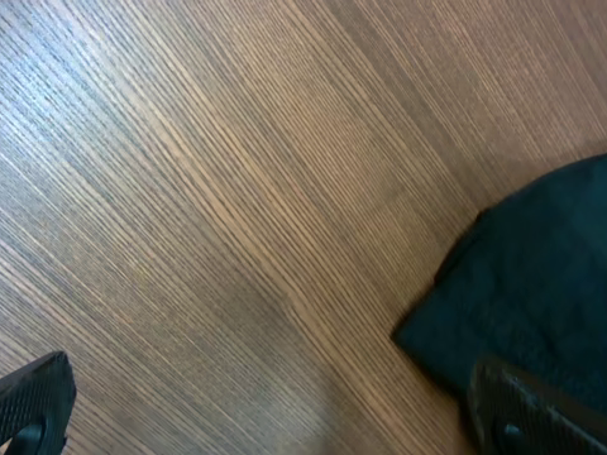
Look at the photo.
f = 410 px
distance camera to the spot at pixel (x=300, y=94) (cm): 21.8
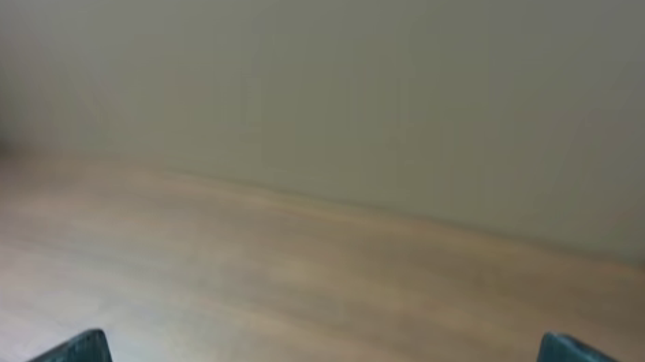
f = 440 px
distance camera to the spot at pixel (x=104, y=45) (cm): 69.5
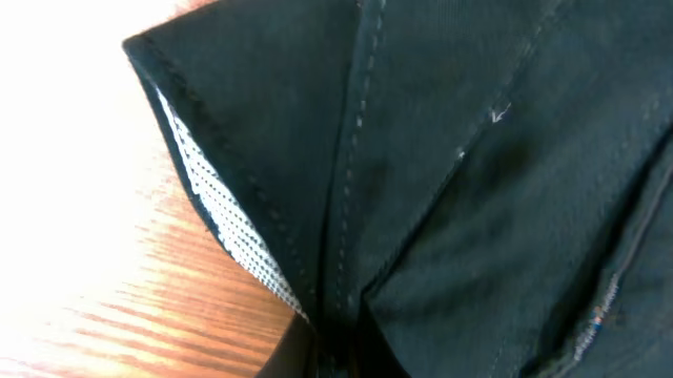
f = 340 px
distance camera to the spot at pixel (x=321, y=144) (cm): 9.4
